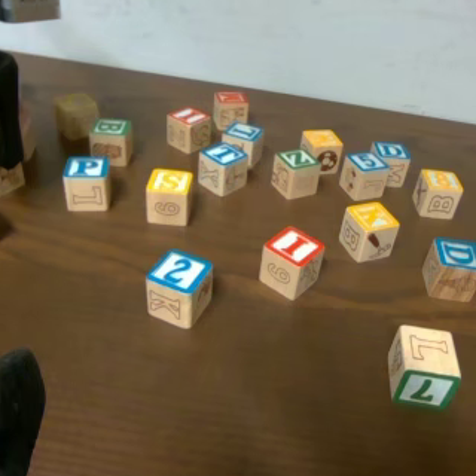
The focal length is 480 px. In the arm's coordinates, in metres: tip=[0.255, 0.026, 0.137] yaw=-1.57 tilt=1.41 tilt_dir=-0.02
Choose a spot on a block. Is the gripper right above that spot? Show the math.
Block: pixel (293, 250)
Spot straight below the gripper: below the image
Offset right in the image ~ 0.019 m
Offset up in the image ~ 0.187 m
Image right, in the arm's axes = (cos(yaw), sin(yaw)) = (cos(-1.57), sin(-1.57)) = (0.001, -1.000)
Image up, in the arm's axes = (-sin(yaw), cos(yaw)) = (1.000, 0.001)
Move = offset right * image right + offset up * image up = 0.019 * (0.001, -1.000) + 0.187 * (1.000, 0.001) = (0.187, -0.019) m
Goal = tip + move = (0.255, 0.026) + (0.187, -0.019) = (0.442, 0.007) m
Distance to move = sqrt(0.187**2 + (-0.019)**2) = 0.188 m
Lined up (within 0.02 m)? 0.188 >= 0.02, so no
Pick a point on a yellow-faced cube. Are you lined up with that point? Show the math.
Yellow-faced cube: pixel (171, 182)
Spot straight below the gripper: below the image
Offset right in the image ~ -0.071 m
Offset up in the image ~ 0.248 m
Image right, in the arm's axes = (cos(yaw), sin(yaw)) = (cos(-1.57), sin(-1.57)) = (0.001, -1.000)
Image up, in the arm's axes = (-sin(yaw), cos(yaw)) = (1.000, 0.001)
Move = offset right * image right + offset up * image up = -0.071 * (0.001, -1.000) + 0.248 * (1.000, 0.001) = (0.248, 0.071) m
Goal = tip + move = (0.255, 0.026) + (0.248, 0.071) = (0.503, 0.097) m
Distance to move = sqrt(0.248**2 + 0.071**2) = 0.258 m
Lined up (within 0.02 m)? 0.258 >= 0.02, so no
